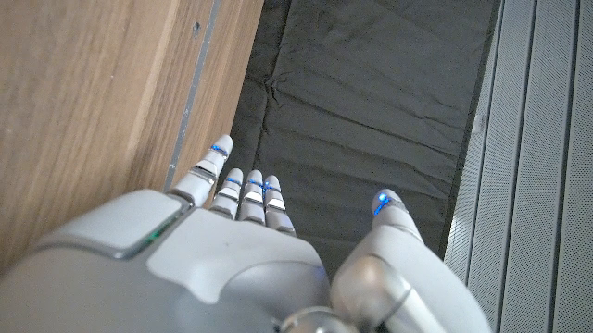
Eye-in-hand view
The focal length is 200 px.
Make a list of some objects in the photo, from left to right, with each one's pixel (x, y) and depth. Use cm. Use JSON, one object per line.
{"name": "brown wooden panel", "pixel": [222, 78], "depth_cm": 35.7}
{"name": "dark grey fabric sheet", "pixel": [344, 102], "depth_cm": 69.3}
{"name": "grey perforated metal panel", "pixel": [458, 252], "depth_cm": 144.6}
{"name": "grey perforated metal panel", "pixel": [485, 278], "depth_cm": 125.2}

